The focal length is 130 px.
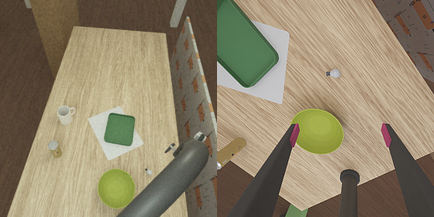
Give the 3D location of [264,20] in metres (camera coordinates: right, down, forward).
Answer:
(-0.173, -0.255, 0.406)

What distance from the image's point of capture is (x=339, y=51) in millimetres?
393

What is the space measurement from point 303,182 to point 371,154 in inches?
15.30

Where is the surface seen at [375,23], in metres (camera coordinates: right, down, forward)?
(0.136, -0.227, 0.343)

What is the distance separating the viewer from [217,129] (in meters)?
0.645

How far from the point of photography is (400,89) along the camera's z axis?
0.397 metres

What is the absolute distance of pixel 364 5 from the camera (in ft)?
1.094

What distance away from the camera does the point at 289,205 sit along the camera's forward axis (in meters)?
2.287

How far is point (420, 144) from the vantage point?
461mm

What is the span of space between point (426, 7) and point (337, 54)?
323 millimetres

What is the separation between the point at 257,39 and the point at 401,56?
1.426ft

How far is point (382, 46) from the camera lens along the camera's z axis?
36.0 cm

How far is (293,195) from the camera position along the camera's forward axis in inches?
29.63

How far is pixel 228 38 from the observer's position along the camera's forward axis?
0.450 meters

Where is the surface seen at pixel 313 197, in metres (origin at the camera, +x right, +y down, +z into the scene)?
(-0.060, 0.481, 0.729)

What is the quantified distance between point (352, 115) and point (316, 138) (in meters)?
0.174
